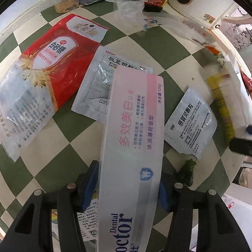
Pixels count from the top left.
depth from camera for the smaller white sachet at <191, 124>
No need to be exact. Reply in plain English.
Answer: Looks like 16 cm.
camera to the white medicine sachet at <102, 77> distance pls
No need to be exact. Reply in plain English.
Answer: Approximately 14 cm.
Quick one: depth of the yellow packet at <220, 102>? No need to be exact. Reply in plain English.
Answer: Depth: 16 cm.
How far away does the red sugar bag at <45, 64> sit from the point where this was shot? No need to be exact. Reply in plain English.
Answer: Depth: 12 cm.
How far off is the white medicine sachet at <102, 77> from the green leaf scrap at <186, 171>? No need to be exact. Reply in plain English.
Answer: About 17 cm.
I'd like to know the distance between the spot at <103, 111> and the yellow packet at <220, 102>. No need to be exact. Reply in plain English.
Answer: About 20 cm apart.
How far is the spot at <140, 133> from where the picture was taken? No need to be exact. Reply in plain English.
Answer: Its depth is about 9 cm.
